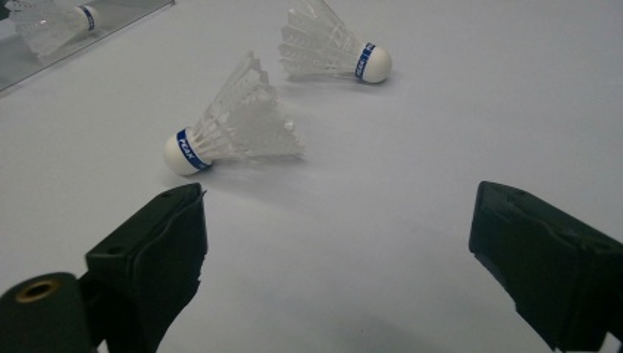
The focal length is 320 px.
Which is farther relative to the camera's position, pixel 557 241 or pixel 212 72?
pixel 212 72

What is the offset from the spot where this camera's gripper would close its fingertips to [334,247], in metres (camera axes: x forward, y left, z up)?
(0.041, -0.002, -0.028)

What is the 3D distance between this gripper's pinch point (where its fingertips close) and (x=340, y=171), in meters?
0.07

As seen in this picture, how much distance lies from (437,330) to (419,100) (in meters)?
0.15

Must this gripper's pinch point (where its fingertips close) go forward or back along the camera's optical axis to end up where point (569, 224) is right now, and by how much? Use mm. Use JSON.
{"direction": "back", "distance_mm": 44}

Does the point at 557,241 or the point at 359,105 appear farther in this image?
the point at 359,105

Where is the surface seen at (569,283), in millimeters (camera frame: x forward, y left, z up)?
(63, -51, -21)

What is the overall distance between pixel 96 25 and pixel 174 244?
0.43 metres

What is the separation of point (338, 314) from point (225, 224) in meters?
0.07

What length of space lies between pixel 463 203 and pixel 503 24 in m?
0.23

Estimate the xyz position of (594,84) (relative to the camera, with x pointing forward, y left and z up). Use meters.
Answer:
(0.217, -0.194, 0.063)

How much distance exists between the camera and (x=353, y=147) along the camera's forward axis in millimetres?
199

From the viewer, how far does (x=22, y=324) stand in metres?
0.05

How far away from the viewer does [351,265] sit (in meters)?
0.15

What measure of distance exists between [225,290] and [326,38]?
0.586 ft

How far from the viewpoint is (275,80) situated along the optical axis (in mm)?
267

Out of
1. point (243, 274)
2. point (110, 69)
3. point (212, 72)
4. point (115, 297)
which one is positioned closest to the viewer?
point (115, 297)

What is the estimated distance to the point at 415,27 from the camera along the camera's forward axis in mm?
308

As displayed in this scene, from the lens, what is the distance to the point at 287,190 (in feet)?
0.59

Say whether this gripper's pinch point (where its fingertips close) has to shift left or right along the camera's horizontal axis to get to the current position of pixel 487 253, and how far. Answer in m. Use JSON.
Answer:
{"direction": "right", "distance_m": 0.040}

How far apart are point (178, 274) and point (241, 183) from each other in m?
0.12

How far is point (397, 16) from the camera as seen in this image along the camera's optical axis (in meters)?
0.33

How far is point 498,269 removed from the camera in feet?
0.27

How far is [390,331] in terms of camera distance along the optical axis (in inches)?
4.90

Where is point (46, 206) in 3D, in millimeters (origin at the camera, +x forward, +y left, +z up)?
(193, 161, -18)

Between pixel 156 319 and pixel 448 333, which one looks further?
pixel 448 333

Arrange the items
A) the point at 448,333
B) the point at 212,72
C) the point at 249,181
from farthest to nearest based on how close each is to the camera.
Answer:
the point at 212,72, the point at 249,181, the point at 448,333
